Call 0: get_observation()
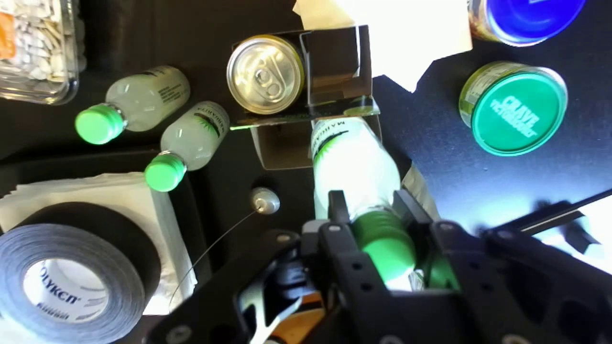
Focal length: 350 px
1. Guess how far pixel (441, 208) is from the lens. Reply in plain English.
I'd say 48.4 centimeters.
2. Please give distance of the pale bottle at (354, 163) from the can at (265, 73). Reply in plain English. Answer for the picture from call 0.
11.2 centimeters
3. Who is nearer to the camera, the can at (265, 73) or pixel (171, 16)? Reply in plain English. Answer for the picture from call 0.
The can at (265, 73), it seems.
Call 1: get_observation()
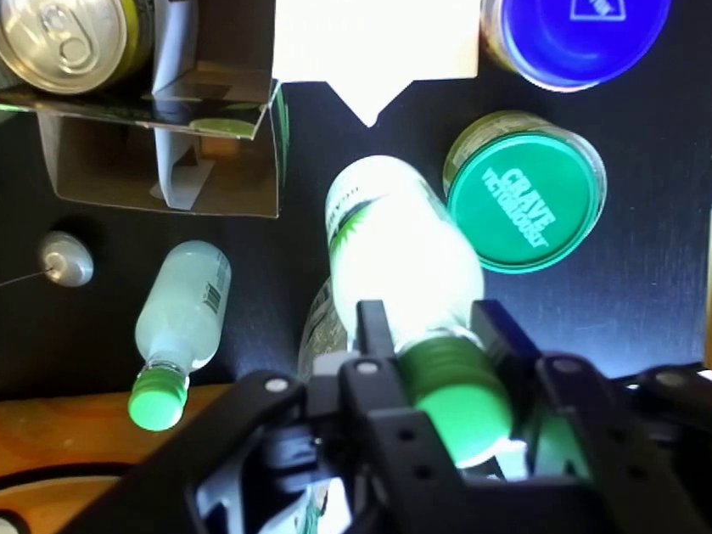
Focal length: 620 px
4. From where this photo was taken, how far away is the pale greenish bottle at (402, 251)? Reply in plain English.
It's roughly 19.4 centimeters from the lens.
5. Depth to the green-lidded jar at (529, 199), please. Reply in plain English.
Maybe 37.8 centimeters.
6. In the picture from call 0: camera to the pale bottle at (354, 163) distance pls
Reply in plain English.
I'd estimate 19.4 centimeters.
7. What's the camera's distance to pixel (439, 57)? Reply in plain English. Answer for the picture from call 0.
Roughly 39.0 centimeters from the viewpoint.
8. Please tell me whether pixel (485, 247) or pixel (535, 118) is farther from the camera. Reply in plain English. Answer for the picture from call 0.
Pixel (535, 118) is further away.
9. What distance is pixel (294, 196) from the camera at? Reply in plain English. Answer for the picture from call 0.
Close to 46.9 centimeters.
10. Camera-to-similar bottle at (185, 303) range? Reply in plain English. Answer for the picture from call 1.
The camera is 35.3 centimeters from the similar bottle at (185, 303).
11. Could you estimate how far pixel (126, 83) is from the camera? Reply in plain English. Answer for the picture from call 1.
It's about 27.2 centimeters away.
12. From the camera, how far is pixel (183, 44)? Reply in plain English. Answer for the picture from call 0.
Somewhere near 38.4 centimeters.
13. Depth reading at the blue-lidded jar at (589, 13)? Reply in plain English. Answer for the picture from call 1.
I'd estimate 33.7 centimeters.
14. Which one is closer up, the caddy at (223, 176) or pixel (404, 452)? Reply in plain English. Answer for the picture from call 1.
It looks like pixel (404, 452) is nearer.
